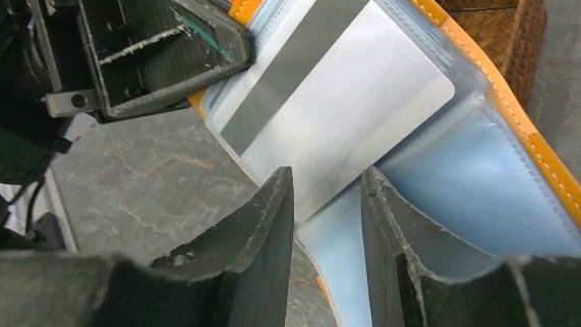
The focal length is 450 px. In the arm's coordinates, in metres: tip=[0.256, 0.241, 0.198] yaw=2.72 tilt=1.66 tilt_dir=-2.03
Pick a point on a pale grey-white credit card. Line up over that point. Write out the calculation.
Pale grey-white credit card: pixel (341, 86)
Spot straight below the gripper: (332, 181)
Error right in the picture: about 0.014 m
Error up in the picture: about 0.015 m
Picture right, in the arm's axes = (cos(yaw), sin(yaw)) = (cos(2.72), sin(2.72)) = (-0.912, 0.409)
Picture up, in the arm's axes = (-sin(yaw), cos(yaw)) = (-0.409, -0.912)
Move = error right * picture right + error up * picture up = 0.014 * (-0.912, 0.409) + 0.015 * (-0.409, -0.912) = (-0.019, -0.008) m
New position = tip + move = (0.256, 0.241) + (-0.019, -0.008) = (0.237, 0.233) m
Distance to move = sqrt((-0.019)^2 + (-0.008)^2) = 0.021 m
Lined up already (within 0.02 m)? 0.021 >= 0.02, so no
